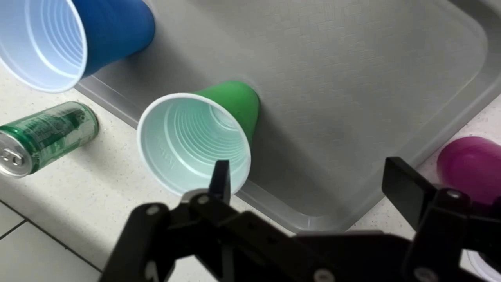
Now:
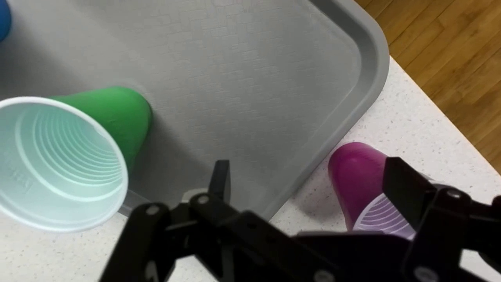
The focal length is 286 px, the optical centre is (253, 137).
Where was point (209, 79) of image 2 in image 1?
[314, 72]
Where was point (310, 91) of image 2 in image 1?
[421, 81]
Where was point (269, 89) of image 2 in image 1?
[375, 80]
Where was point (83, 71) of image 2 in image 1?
[205, 69]
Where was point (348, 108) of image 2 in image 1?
[467, 99]
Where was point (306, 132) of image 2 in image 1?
[413, 124]
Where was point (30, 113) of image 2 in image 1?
[175, 105]
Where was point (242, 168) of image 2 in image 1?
[342, 158]
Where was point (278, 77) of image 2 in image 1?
[385, 67]
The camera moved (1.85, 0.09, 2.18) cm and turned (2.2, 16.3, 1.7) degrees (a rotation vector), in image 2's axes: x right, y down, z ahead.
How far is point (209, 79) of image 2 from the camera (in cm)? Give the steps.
Same point in image 1: (314, 72)
Lens distortion: small
With the camera's turn undone = (314, 72) rotated by (-2.2, -16.3, -1.7) degrees = (230, 84)
Shift in x = 230 − 209 = 21 px
Pixels from centre = 230 − 253 = -23 px
Depth = (focal length × move right − pixels from centre × move ahead) / shift = (286 × 1.85 − (-23) × 2.18) / 21 = (529.1 − (-50.14)) / 21 = 579.24 / 21 = 27.6 cm
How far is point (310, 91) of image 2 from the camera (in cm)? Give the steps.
Same point in image 1: (421, 81)
Lens distortion: small
With the camera's turn undone = (421, 81) rotated by (-2.2, -16.3, -1.7) degrees = (323, 95)
Shift in x = 323 − 310 = 13 px
Pixels from centre = 323 − 253 = 70 px
Depth = (focal length × move right − pixels from centre × move ahead) / shift = (286 × 1.85 − 70 × 2.18) / 13 = (529.1 − 152.6) / 13 = 376.5 / 13 = 29.0 cm
